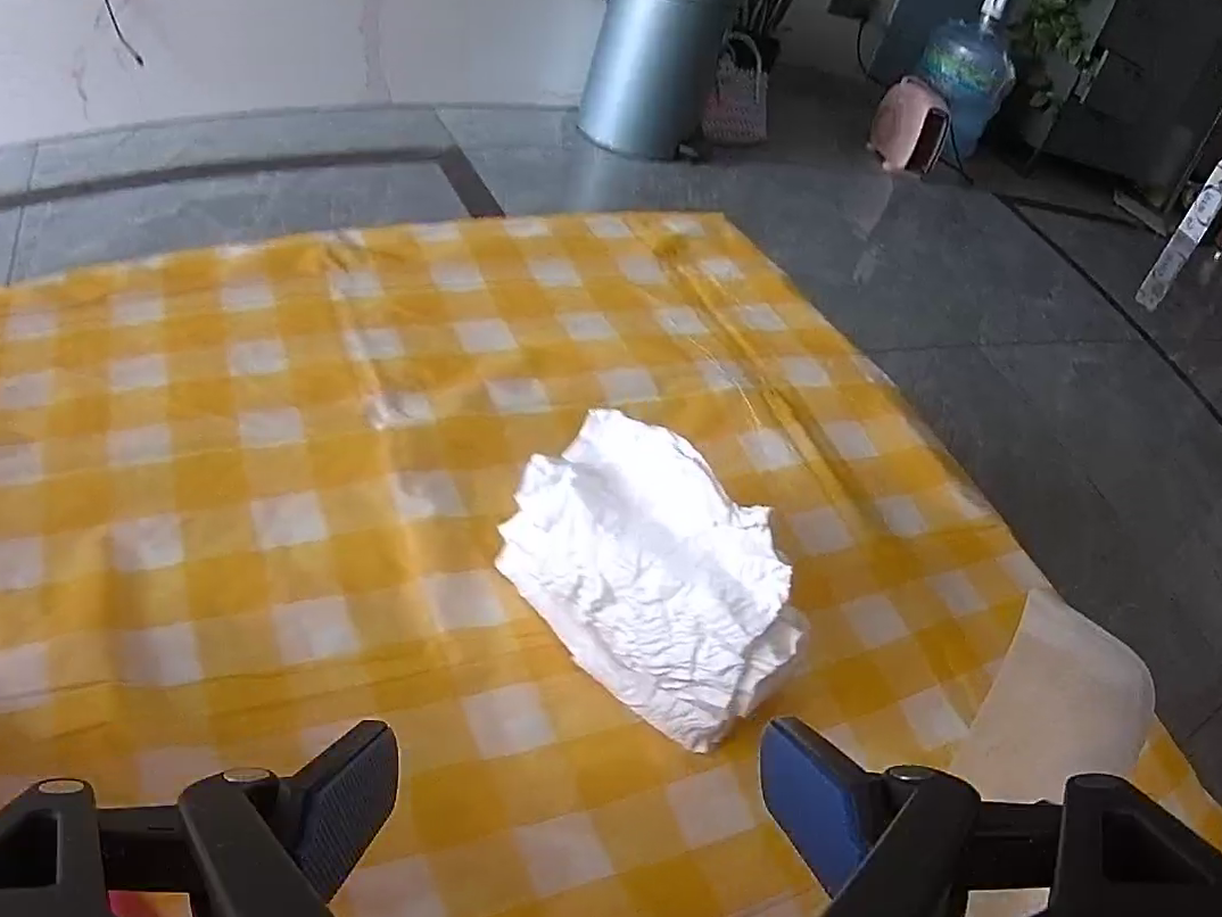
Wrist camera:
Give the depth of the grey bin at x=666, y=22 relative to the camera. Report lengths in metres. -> Looks like 1.362 m.
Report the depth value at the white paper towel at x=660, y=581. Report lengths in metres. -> I'd estimate 0.294 m.
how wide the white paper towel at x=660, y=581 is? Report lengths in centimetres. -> The white paper towel at x=660, y=581: about 12.5 cm.
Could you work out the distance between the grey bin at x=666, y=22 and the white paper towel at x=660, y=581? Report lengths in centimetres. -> Best guess: 144.1 cm.
